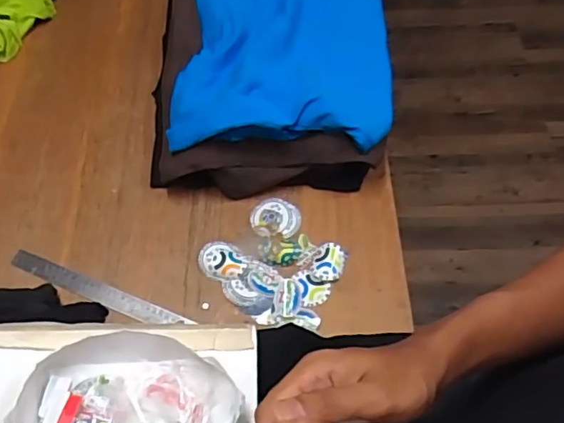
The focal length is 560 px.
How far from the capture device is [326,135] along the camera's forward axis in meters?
0.805

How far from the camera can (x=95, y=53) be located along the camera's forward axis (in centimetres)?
100.2

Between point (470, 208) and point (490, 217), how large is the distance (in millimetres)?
68

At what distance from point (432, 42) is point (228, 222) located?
1.630 metres

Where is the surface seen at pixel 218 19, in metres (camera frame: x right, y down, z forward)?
(-0.106, -0.313, 0.944)

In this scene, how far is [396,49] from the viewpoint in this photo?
215.3 centimetres

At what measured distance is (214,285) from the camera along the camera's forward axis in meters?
0.775

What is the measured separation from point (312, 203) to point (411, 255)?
89.1cm

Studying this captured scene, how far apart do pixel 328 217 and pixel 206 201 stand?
0.183 meters

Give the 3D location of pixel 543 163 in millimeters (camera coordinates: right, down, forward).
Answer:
(866, -153, 1938)

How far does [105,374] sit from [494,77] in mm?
1940

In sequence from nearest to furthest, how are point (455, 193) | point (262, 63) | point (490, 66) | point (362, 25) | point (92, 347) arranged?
1. point (92, 347)
2. point (262, 63)
3. point (362, 25)
4. point (455, 193)
5. point (490, 66)

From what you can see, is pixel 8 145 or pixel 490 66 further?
pixel 490 66

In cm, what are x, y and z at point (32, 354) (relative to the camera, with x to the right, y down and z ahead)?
(-25.1, 14.4, 54.6)

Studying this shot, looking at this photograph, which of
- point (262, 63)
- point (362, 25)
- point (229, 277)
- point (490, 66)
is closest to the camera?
point (229, 277)

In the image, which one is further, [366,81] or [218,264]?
[366,81]

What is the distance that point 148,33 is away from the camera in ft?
3.360

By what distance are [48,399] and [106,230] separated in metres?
0.338

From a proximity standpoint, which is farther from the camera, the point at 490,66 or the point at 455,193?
the point at 490,66

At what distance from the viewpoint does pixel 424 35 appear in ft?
7.201

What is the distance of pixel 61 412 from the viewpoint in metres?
0.510

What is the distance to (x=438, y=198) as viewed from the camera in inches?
69.94

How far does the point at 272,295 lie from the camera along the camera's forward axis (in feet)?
2.516
